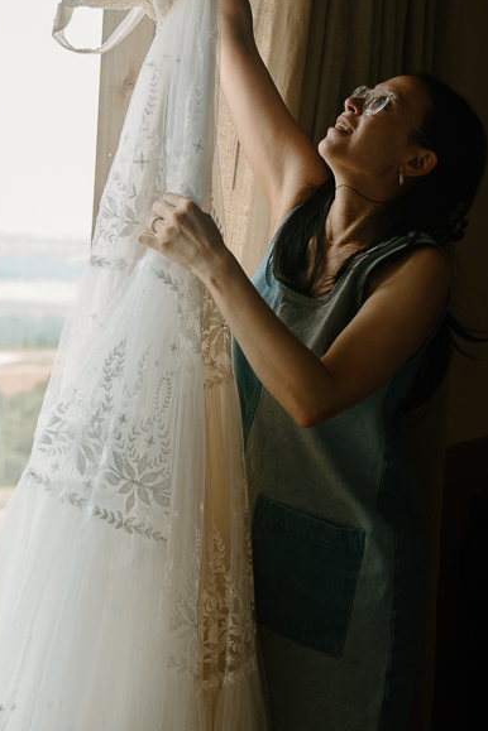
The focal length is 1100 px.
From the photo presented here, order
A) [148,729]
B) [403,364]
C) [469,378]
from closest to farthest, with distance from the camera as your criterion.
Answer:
[148,729] → [403,364] → [469,378]

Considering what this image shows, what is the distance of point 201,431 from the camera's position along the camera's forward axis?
4.74ft

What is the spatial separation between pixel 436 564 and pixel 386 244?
100 cm

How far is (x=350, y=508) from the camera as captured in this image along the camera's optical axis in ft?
5.37

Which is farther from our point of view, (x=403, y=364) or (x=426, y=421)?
(x=426, y=421)

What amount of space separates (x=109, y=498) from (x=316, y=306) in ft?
1.62

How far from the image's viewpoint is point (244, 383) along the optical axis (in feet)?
5.68

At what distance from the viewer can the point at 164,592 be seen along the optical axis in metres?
1.40

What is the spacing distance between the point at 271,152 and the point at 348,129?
137 mm

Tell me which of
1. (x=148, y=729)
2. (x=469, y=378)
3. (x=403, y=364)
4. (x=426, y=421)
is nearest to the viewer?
(x=148, y=729)

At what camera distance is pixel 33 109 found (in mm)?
1756

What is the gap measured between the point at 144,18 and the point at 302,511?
88cm

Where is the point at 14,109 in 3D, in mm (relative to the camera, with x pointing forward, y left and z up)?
(1728, 367, 409)

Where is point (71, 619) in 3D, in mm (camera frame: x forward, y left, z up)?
(1374, 210, -307)

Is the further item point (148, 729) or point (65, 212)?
point (65, 212)

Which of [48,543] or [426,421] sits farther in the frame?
[426,421]

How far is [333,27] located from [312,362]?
2.63 feet

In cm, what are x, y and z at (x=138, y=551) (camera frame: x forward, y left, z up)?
(139, 13, -23)

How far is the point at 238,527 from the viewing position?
1.51m

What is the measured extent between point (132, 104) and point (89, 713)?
80 centimetres

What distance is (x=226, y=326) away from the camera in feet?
4.97

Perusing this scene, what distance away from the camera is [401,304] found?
158 centimetres

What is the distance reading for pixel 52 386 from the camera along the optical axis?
1.48m
